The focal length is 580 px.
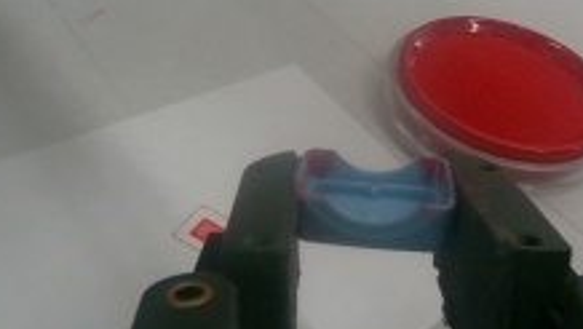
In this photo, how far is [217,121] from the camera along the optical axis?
18.9 centimetres

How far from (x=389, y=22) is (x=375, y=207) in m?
0.176

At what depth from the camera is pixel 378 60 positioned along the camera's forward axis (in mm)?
222

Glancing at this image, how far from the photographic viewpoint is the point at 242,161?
17.7 cm

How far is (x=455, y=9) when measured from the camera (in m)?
0.256

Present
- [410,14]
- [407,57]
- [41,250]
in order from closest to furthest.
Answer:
1. [41,250]
2. [407,57]
3. [410,14]

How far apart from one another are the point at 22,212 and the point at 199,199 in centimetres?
4.6

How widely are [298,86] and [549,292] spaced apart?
147 millimetres

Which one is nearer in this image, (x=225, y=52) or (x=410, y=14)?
(x=225, y=52)

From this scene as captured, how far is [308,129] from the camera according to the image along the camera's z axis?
0.624 feet

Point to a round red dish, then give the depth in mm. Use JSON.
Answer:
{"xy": [498, 94], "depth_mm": 193}

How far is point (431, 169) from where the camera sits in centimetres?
8.7

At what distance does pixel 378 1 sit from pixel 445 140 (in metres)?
0.099

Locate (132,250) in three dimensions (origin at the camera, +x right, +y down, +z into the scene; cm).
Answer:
(-4.1, 2.2, 15.2)

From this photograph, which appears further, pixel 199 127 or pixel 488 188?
pixel 199 127

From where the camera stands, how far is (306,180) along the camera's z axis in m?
0.082

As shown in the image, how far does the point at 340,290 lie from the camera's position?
149 millimetres

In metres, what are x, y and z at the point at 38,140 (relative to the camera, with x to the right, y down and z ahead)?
(-0.075, -0.007, 0.176)

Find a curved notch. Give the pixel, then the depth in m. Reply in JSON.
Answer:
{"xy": [375, 201], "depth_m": 0.081}
